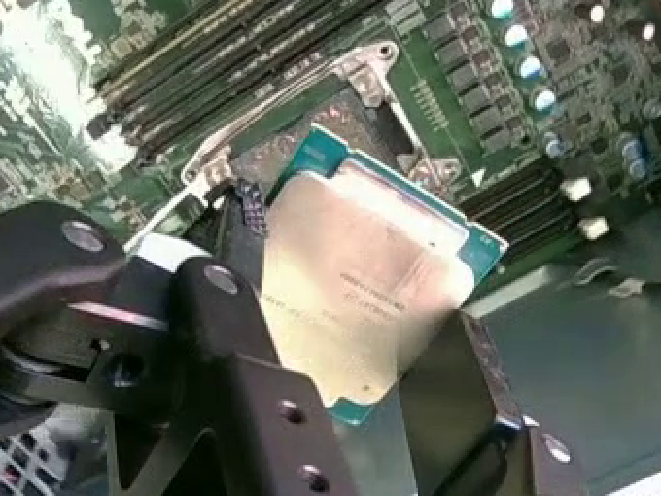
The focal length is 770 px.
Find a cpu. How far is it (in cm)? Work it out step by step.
Position in the image: (360, 288)
Edges: (266, 227), (431, 334)
Size in pixels = √((431 - 266)² + (334 - 227)²) = 197 px
True size ≈ 4.1 cm
Distance = focal length × true size / size in pixels = 770 × 4.1 / 197 = 16.0 cm
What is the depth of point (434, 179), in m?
0.327
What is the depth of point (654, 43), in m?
0.300
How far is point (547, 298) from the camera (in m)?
0.340
